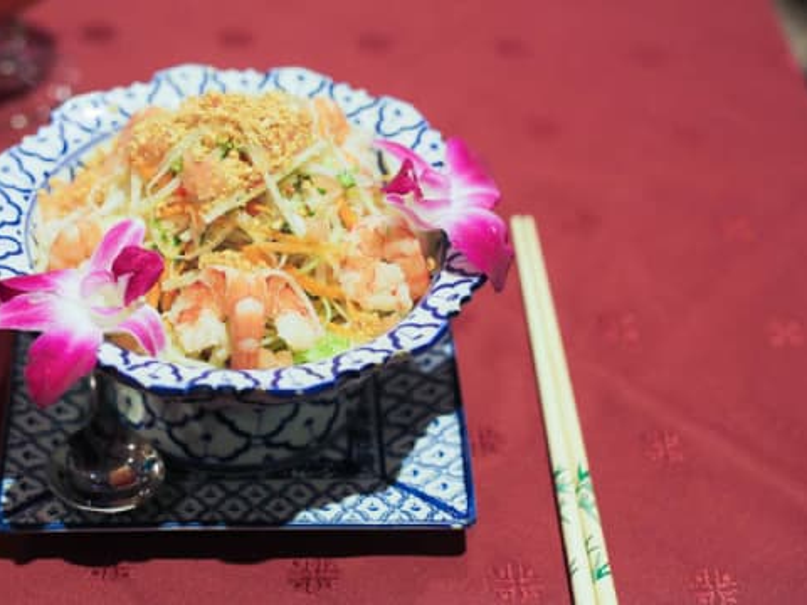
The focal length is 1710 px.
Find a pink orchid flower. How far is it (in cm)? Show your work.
Pixel: (83, 310)
Opposite edges: (26, 365), (155, 252)
Apparent span = √((155 - 26)² + (365 - 252)²) = 171 px
Real span ≈ 5.8 cm
Distance = focal length · real span / apparent span = 1710 · 5.8 / 171 = 58.0 cm
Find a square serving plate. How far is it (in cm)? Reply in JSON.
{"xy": [315, 493], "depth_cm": 63.0}
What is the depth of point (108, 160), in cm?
65.4
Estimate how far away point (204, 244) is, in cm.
61.9
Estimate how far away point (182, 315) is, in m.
0.595
